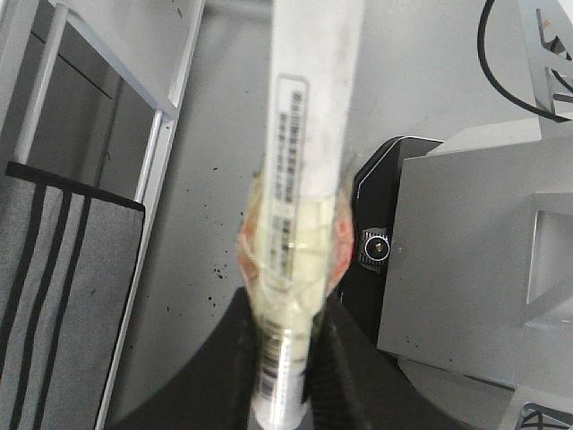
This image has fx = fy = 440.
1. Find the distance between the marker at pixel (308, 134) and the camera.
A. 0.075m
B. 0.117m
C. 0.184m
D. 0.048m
A. 0.075m
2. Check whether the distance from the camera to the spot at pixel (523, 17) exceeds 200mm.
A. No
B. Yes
B. Yes
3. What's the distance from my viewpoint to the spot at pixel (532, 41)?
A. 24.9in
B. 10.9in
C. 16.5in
C. 16.5in
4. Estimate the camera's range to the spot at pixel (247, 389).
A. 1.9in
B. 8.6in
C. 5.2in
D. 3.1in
D. 3.1in
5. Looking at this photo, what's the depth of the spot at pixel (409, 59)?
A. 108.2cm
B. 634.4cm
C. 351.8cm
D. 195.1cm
A. 108.2cm
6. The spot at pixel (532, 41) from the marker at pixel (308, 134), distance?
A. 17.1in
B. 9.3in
A. 17.1in
